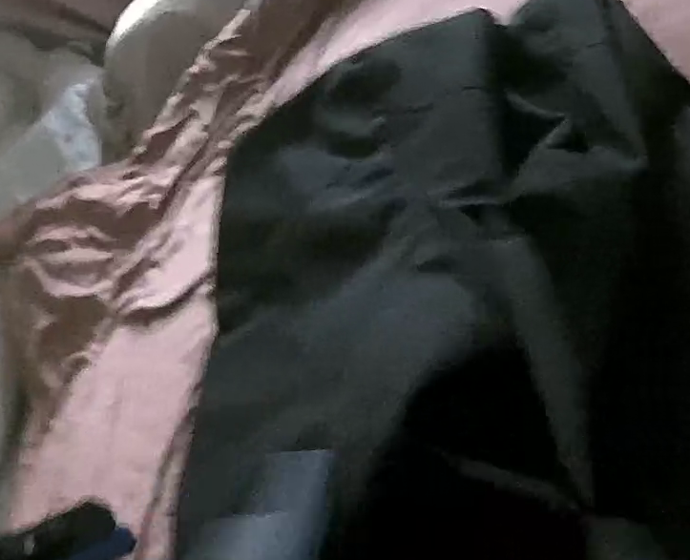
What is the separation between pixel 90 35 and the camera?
1.534m

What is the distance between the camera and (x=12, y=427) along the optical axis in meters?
1.061

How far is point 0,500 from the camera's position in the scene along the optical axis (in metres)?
0.964

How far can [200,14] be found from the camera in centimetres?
101.6

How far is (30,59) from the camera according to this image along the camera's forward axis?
1584mm
